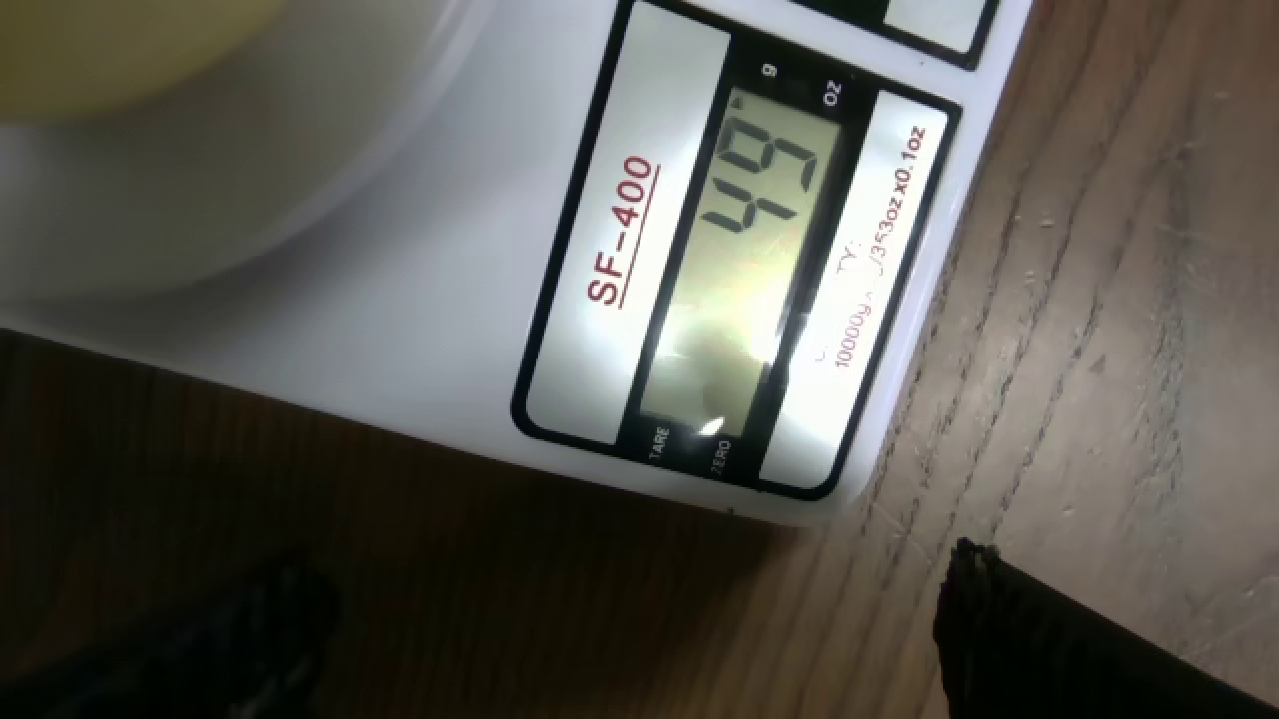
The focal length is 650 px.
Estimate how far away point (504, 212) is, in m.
0.095
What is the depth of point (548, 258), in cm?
9.7
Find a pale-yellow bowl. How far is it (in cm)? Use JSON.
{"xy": [94, 52], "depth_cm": 7.4}
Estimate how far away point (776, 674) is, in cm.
13.1
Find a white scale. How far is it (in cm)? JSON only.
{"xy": [606, 298], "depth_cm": 9.9}
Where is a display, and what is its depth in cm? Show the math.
Pixel: (774, 148)
Edge pixels: (694, 426), (787, 106)
Size in pixels = √((787 − 694)² + (426 − 106)²) = 333 px
Physical size ≈ 5.2 cm
Depth = focal length × physical size / size in pixels = 650 × 5.2 / 333 = 10.2 cm
